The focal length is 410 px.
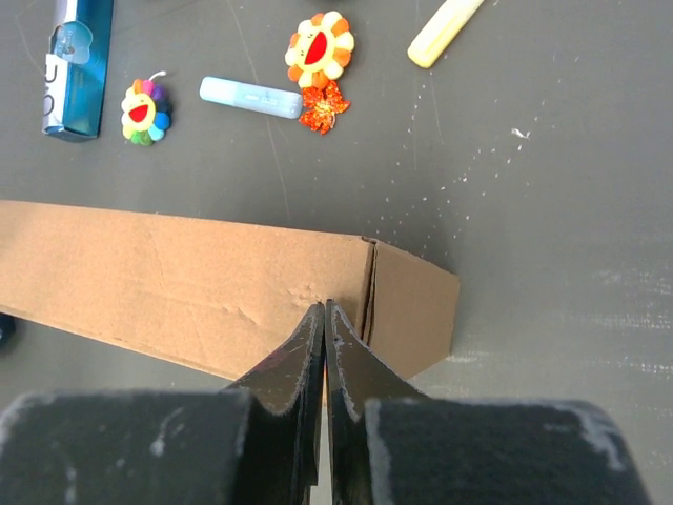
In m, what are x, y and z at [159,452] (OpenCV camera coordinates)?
(-0.013, 0.015, 0.030)

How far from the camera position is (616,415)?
0.260m

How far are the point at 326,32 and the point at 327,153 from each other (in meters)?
0.102

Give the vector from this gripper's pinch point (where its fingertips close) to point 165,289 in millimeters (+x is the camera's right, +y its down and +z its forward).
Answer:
(-72, -5, 32)

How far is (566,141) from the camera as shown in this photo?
0.932 feet

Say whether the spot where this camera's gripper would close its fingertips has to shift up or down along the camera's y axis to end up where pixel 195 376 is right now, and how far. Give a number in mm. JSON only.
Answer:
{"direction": "down", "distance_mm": 101}

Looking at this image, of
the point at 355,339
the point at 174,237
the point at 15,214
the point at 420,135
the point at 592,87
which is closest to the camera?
the point at 355,339

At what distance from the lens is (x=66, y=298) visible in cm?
20.3

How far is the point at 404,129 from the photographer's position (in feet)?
1.104

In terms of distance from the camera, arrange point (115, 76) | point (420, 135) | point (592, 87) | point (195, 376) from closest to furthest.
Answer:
point (592, 87), point (420, 135), point (195, 376), point (115, 76)

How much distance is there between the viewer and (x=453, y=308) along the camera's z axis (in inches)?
11.81

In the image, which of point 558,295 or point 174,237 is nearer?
point 174,237

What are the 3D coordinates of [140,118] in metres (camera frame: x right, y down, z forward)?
(-0.217, -0.153, 0.453)

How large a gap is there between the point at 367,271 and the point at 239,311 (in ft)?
0.180

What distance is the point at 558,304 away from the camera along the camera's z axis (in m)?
0.279

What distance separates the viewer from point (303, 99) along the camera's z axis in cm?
37.4

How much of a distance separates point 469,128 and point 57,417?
326 millimetres

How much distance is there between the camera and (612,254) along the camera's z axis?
0.268 metres

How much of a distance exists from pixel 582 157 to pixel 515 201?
0.166ft

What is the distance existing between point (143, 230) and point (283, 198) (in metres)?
0.198

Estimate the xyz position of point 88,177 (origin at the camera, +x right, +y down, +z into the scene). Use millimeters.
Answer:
(-312, -99, 514)

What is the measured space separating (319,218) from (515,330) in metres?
0.182

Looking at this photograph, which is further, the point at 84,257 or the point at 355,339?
the point at 84,257

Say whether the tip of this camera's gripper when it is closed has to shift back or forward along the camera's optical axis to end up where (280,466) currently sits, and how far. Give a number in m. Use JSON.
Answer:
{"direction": "back", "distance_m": 0.103}

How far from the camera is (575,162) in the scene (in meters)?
0.281

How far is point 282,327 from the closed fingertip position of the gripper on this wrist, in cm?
1.9

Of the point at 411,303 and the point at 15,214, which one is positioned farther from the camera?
the point at 15,214
